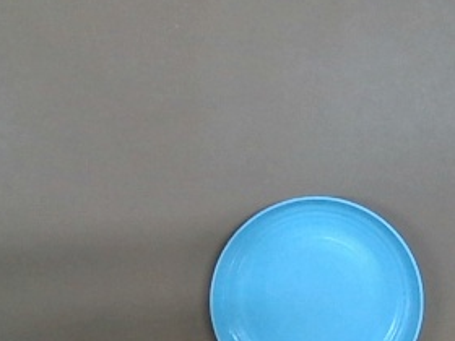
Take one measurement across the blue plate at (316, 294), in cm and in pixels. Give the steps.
Physical size ≈ 19.8 cm
Opposite edges: (210, 301), (423, 301)
Size in pixels = 423 − 210 = 213 px
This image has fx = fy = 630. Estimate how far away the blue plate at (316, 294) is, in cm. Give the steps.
Depth = focal length × physical size / size in pixels = 630 × 19.8 / 213 = 58.6 cm
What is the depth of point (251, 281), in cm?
59.7
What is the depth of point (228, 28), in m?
0.591
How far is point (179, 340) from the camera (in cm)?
61.0
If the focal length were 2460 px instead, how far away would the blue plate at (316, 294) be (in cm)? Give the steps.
Depth = focal length × physical size / size in pixels = 2460 × 19.8 / 213 = 228.7 cm
